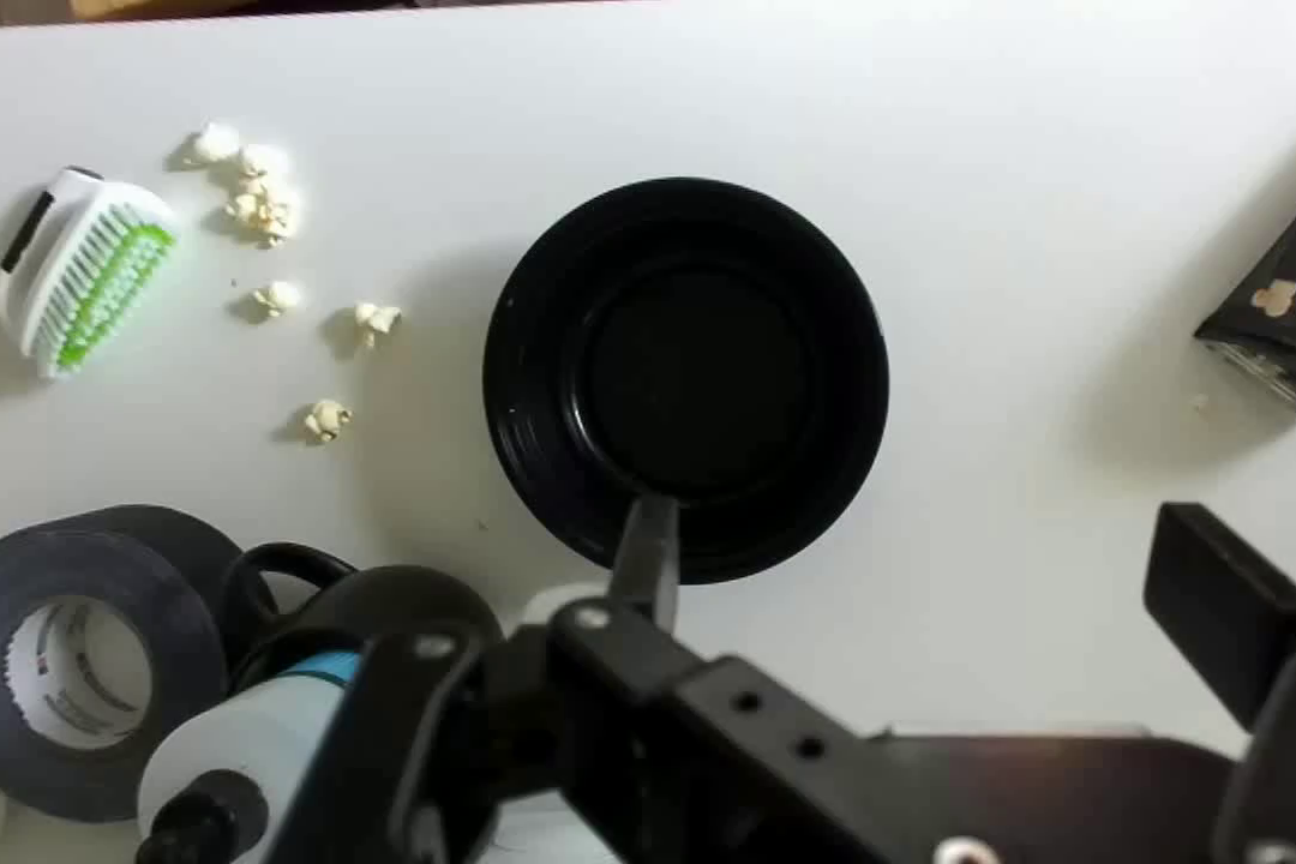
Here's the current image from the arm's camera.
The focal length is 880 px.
* **the brush actual length (m):** 0.104
* **the brush width across (m):** 0.069
* **the brush depth from viewpoint (m):** 0.425
